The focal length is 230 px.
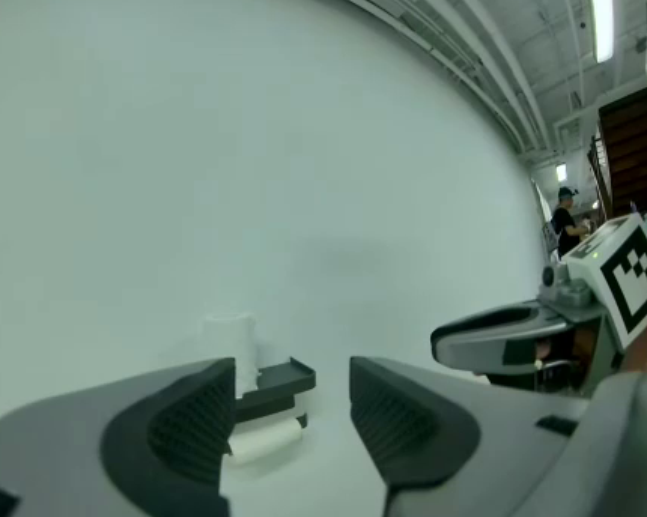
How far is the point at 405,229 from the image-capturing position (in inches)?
24.06

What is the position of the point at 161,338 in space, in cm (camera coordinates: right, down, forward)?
(-22.3, 11.6, 26.1)

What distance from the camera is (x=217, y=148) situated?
1.137 feet

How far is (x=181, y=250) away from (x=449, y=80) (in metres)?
2.015

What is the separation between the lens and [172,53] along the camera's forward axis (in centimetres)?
30.7

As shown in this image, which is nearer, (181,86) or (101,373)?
(101,373)

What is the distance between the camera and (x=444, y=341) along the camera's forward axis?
0.170 metres

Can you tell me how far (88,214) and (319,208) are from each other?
15.88 inches

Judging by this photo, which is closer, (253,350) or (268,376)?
(253,350)

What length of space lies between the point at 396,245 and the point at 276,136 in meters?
0.388

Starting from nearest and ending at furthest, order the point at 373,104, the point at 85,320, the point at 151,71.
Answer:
the point at 85,320
the point at 151,71
the point at 373,104

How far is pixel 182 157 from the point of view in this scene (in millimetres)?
310

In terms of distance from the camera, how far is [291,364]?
36.3 cm

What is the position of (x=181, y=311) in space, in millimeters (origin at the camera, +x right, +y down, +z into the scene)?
(-202, 79, 284)

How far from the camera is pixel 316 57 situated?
549mm

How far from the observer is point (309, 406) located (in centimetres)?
37.6

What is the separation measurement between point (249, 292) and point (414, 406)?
0.323m

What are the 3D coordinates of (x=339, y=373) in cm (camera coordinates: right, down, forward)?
(3.5, 22.6, 42.3)

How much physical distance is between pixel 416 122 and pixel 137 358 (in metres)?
1.076

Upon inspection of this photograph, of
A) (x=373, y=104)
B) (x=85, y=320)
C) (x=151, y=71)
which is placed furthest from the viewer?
(x=373, y=104)

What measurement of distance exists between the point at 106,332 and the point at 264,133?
441 mm

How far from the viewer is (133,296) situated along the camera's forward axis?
24.7cm
